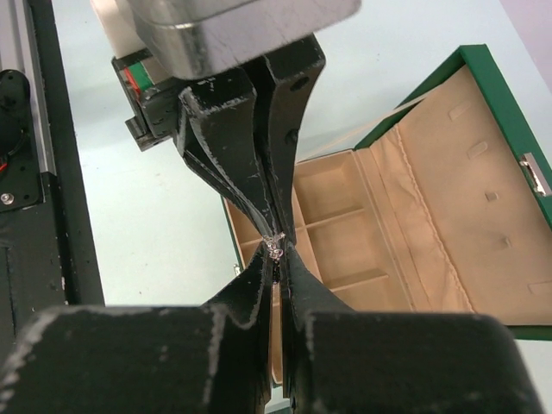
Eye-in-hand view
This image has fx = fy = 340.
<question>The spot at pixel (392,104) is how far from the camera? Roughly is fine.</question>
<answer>0.50 m</answer>
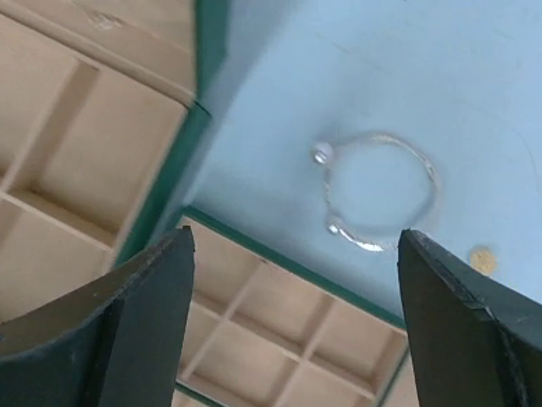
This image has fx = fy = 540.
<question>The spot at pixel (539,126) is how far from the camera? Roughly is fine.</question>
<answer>0.31 m</answer>
